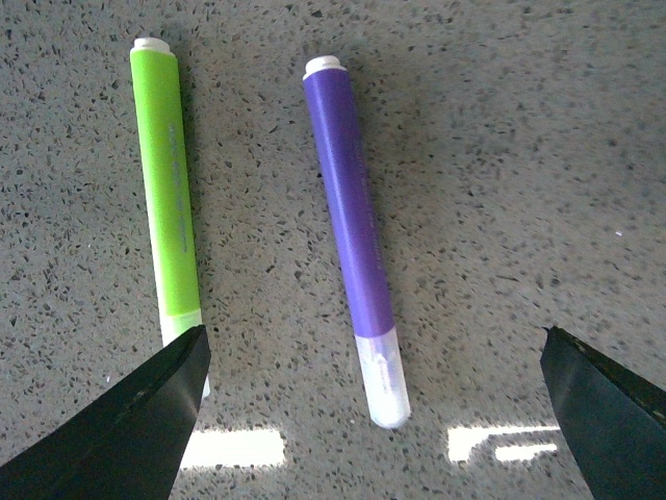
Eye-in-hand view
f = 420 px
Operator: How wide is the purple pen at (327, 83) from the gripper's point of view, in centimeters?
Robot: 1.4
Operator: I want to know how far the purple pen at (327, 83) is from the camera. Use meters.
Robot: 0.138
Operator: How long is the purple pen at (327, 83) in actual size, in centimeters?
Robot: 13.4
